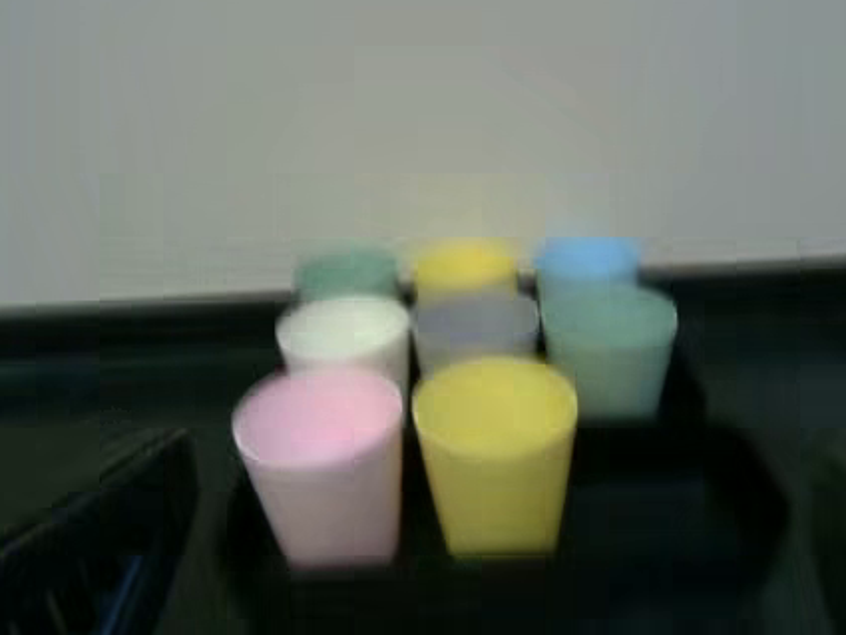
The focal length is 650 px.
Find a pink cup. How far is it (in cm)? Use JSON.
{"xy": [319, 417], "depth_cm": 32.6}
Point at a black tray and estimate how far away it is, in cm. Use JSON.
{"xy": [673, 518], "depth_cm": 33.9}
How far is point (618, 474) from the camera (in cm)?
35.9
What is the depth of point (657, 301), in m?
0.378
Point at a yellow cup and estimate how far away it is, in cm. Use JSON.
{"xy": [496, 405], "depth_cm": 32.3}
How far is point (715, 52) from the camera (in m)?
0.470
